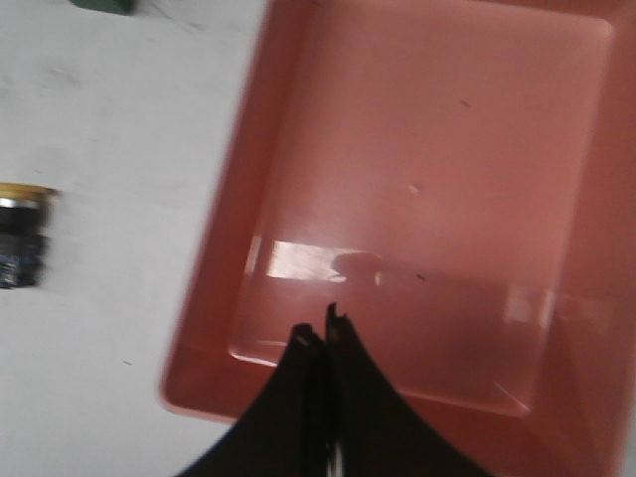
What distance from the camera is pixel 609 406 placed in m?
0.25

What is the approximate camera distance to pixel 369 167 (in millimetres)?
361

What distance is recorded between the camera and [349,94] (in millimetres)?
366

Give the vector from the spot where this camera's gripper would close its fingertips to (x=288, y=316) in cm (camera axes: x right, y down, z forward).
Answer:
(-2.2, 3.3, 23.8)

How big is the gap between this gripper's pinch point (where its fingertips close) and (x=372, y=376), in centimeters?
3.0

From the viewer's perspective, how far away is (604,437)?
0.25 meters

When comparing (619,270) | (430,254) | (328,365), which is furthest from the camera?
(430,254)

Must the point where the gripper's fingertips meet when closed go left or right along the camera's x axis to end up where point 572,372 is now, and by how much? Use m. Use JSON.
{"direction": "right", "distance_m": 0.151}

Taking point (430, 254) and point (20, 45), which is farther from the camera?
point (20, 45)

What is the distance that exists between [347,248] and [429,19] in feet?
0.59

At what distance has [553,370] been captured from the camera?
318 mm

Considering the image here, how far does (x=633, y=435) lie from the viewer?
333mm

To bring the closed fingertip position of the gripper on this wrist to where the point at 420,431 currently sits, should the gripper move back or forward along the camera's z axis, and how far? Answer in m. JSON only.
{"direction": "back", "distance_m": 0.045}

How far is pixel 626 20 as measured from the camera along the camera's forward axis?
342mm

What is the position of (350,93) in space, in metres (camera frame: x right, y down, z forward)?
(0.026, -0.099, 0.366)

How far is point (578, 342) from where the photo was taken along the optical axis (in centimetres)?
29.8

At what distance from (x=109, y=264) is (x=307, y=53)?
0.22m

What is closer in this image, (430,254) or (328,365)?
(328,365)

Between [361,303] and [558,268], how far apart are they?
14.1 cm

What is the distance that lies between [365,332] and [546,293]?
0.13 metres

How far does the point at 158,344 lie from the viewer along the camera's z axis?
36.3 centimetres

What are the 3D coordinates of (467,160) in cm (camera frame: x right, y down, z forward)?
(11.1, -4.8, 35.7)

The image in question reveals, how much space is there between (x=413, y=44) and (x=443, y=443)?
0.34 meters

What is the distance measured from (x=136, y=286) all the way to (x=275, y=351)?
4.55 inches

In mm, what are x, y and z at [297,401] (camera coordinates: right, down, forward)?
(-3, 28, 80)

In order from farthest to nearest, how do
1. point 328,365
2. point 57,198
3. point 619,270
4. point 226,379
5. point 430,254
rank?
1. point 57,198
2. point 430,254
3. point 226,379
4. point 619,270
5. point 328,365
